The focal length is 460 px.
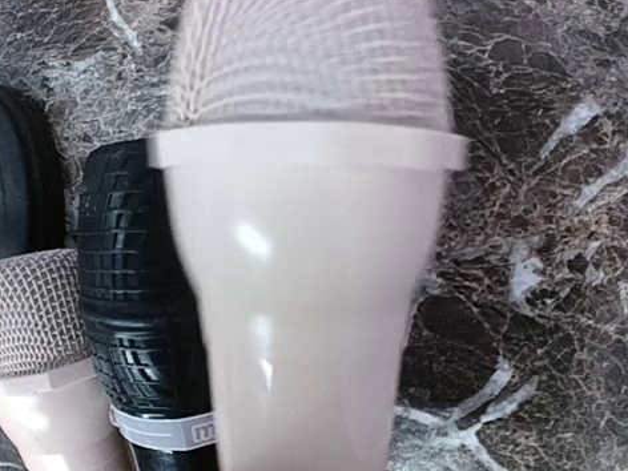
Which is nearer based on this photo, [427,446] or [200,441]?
[200,441]

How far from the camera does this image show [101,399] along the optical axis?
107 millimetres

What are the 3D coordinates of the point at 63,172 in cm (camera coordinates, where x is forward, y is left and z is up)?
(14.2, 8.7, 2.3)

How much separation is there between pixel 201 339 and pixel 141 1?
112 mm

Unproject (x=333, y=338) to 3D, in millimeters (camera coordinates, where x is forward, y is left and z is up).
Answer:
(66, -3, -15)

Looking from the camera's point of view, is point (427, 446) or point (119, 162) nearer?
point (119, 162)

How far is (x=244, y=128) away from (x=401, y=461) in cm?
10.5

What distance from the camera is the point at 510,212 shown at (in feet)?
0.36

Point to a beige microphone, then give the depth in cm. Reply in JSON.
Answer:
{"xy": [302, 281], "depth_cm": 6.4}

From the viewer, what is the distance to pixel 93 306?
0.09 metres

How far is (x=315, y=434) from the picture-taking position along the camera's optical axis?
68 mm

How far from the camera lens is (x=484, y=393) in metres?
0.11

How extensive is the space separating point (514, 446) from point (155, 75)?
0.15 metres

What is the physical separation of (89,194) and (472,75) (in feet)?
0.32

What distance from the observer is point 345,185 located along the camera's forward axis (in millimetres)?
62

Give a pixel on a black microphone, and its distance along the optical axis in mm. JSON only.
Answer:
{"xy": [136, 296], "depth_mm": 87}

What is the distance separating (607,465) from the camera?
105 mm

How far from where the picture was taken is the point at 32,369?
98 mm

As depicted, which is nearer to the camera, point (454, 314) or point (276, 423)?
point (276, 423)
